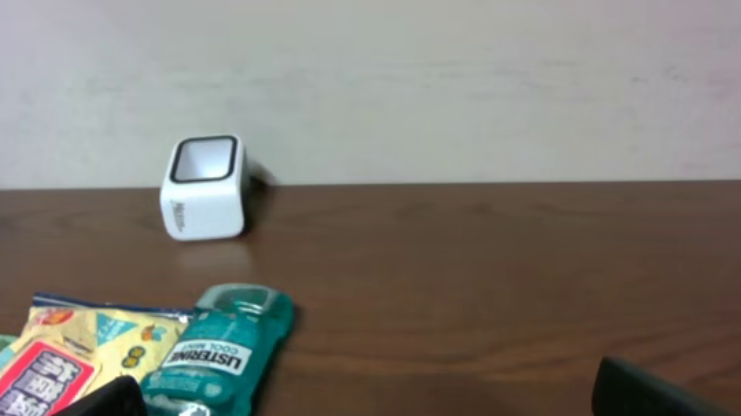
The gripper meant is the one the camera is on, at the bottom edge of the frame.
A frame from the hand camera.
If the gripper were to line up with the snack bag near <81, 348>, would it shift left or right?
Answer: Left.
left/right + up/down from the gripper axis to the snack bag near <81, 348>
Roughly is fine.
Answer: 19 cm to the left, 12 cm down.
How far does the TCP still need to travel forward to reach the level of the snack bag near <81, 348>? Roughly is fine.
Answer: 17 cm.
